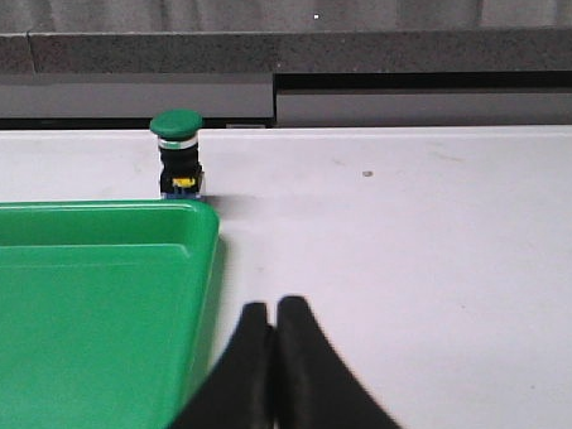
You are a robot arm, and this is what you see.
To shove the round green cap located at (174, 125) toward the middle of the image, which side of it do you press on, right or left?
left

Which side of the image centre is crowded by the green tray located at (34, 327), left or right?
left

